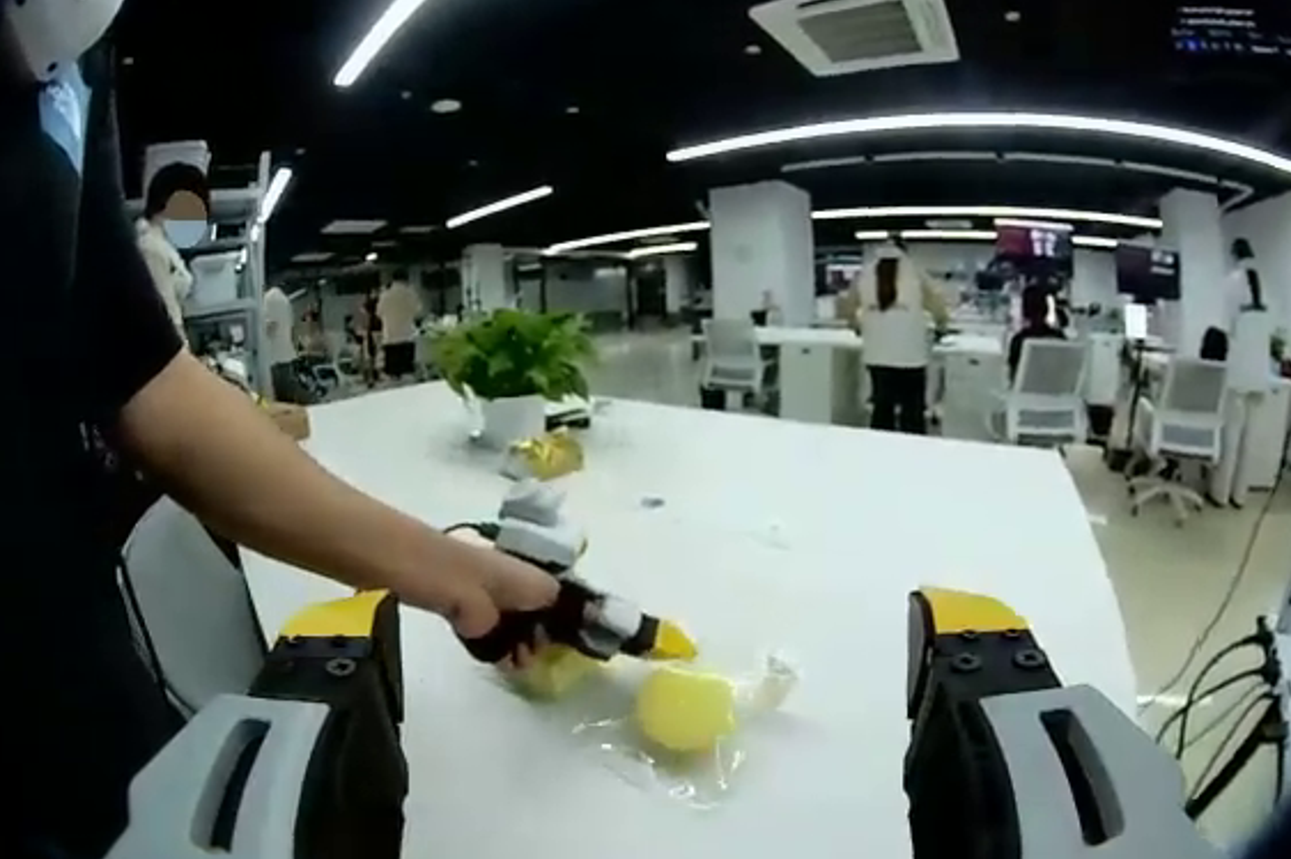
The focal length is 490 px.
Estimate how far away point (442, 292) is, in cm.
538.3
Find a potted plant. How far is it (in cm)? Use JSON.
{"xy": [506, 359], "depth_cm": 97.7}
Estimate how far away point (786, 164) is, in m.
4.899
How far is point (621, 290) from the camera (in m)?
5.688
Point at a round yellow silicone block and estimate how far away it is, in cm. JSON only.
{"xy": [685, 706], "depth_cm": 30.4}
